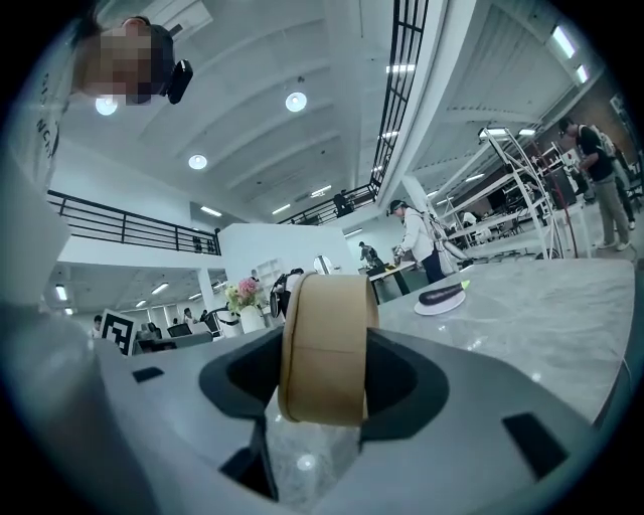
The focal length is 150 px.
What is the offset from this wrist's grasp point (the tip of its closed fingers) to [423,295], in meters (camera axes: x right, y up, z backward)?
(0.309, -0.062, -0.286)

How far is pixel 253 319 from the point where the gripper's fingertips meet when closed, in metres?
0.47

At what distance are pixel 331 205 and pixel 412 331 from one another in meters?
5.36

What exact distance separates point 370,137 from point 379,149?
108.1 cm

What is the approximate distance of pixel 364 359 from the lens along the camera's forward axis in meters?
0.07

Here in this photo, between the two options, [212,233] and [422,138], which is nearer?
[422,138]

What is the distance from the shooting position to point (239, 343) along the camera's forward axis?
0.207 ft

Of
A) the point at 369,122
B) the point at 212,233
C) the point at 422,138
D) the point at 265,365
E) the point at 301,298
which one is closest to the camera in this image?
the point at 265,365

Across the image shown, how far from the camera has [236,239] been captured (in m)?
4.13

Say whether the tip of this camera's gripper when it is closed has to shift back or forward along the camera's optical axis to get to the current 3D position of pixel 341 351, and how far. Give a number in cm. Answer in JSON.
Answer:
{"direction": "back", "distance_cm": 3.0}

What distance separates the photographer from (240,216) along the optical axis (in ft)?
18.35

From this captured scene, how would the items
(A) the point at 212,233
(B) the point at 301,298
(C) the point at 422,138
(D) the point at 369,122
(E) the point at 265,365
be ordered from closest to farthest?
(E) the point at 265,365 → (B) the point at 301,298 → (C) the point at 422,138 → (D) the point at 369,122 → (A) the point at 212,233

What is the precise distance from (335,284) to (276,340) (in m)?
0.05

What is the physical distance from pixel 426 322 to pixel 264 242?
13.418 ft

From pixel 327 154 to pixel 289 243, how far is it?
381.9 centimetres

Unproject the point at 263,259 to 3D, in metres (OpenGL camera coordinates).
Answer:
(-1.552, -0.074, -3.910)

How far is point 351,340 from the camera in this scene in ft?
0.26

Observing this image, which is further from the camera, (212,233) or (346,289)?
(212,233)

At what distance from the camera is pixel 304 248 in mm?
3777

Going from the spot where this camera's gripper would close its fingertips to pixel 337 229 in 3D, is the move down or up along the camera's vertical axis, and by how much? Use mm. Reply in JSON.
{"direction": "up", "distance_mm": 714}

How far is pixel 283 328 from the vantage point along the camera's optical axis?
0.09 metres

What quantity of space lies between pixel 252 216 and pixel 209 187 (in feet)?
6.77

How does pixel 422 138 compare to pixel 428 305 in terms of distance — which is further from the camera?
pixel 422 138

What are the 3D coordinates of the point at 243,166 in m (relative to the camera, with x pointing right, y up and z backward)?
(-2.660, 3.064, -4.394)

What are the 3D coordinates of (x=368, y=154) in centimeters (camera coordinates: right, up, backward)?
(165.2, 353.7, -455.5)

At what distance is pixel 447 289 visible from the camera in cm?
35.0

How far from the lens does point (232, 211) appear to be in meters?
5.30
